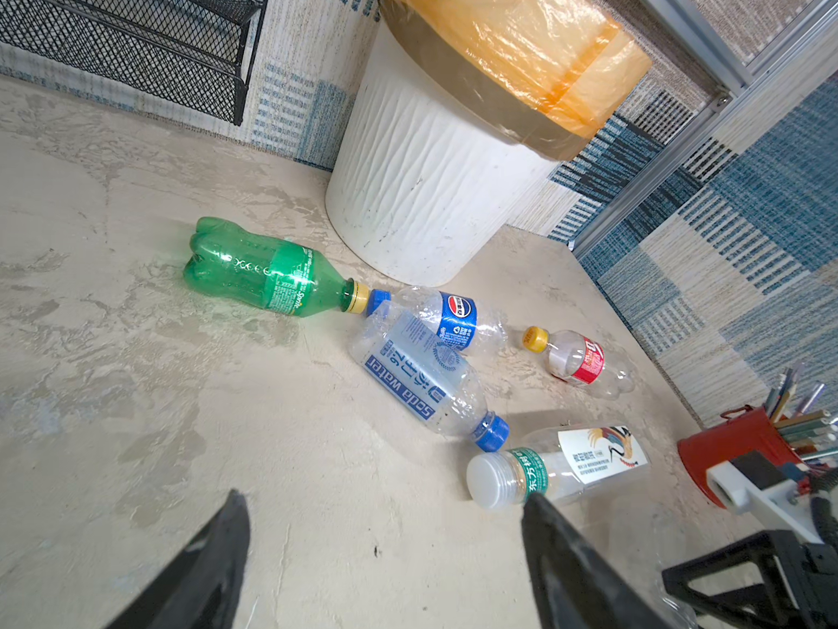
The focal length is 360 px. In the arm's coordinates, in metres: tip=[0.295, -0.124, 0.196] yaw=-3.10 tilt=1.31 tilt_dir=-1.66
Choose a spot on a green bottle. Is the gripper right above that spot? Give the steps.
Green bottle: at (262, 271)
Going straight down, the gripper lands at: (237, 621)
Gap right in the picture ≈ -0.047 m (as if seen from straight overhead; perspective puts the point's pixel right of the landing spot)
Gap up in the picture ≈ 0.202 m
Picture right, in the arm's axes = (cos(yaw), sin(yaw)) = (cos(-3.10), sin(-3.10)) = (-0.999, -0.042)
Picture up, in the arm's axes = (-sin(yaw), cos(yaw)) = (0.042, -0.999)
Move = gap right * picture right + gap up * picture up = -0.047 * (-0.999, -0.042) + 0.202 * (0.042, -0.999) = (0.055, -0.200) m
Goal = tip + move = (0.295, -0.124) + (0.055, -0.200) = (0.350, -0.324) m
Distance to move = sqrt(0.055^2 + (-0.200)^2) = 0.207 m
Lined up (within 0.02 m)? 0.207 >= 0.02, so no
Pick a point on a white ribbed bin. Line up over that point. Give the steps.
White ribbed bin: at (426, 183)
Going straight down, the gripper lands at: (237, 621)
Gap right in the picture ≈ 0.074 m
Gap up in the picture ≈ 0.310 m
Picture right, in the arm's axes = (cos(yaw), sin(yaw)) = (cos(-3.10), sin(-3.10)) = (-0.999, -0.042)
Picture up, in the arm's axes = (-sin(yaw), cos(yaw)) = (0.042, -0.999)
Move = gap right * picture right + gap up * picture up = 0.074 * (-0.999, -0.042) + 0.310 * (0.042, -0.999) = (-0.061, -0.313) m
Goal = tip + move = (0.295, -0.124) + (-0.061, -0.313) = (0.234, -0.437) m
Distance to move = sqrt((-0.061)^2 + (-0.313)^2) = 0.319 m
Lined up before moving (within 0.02 m)? 0.319 >= 0.02, so no
